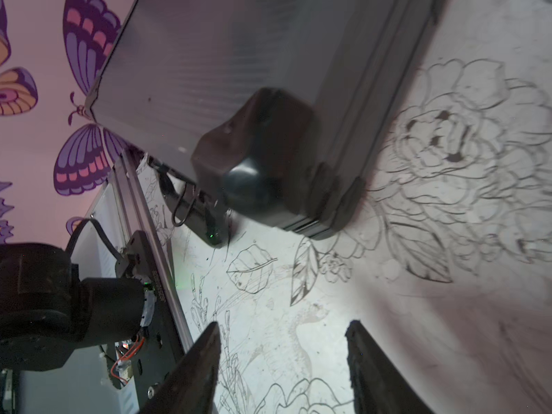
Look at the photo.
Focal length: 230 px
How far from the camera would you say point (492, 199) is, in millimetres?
Roughly 125 millimetres.

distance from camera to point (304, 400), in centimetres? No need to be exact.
Somewhere near 16 centimetres.

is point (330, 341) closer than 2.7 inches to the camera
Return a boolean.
False

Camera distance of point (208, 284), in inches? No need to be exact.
Close to 10 inches.

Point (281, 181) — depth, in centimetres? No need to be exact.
Looks like 10 centimetres.

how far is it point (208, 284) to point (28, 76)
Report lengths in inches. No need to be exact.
About 16 inches.

